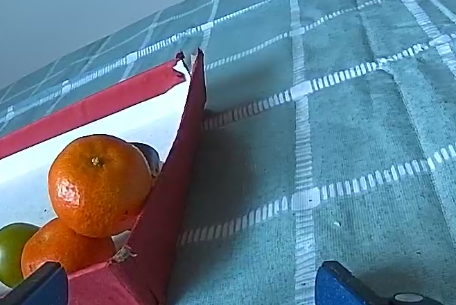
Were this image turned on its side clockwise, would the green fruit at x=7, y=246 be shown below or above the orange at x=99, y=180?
Above.
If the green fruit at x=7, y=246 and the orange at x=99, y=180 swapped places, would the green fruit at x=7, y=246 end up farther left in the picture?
No.
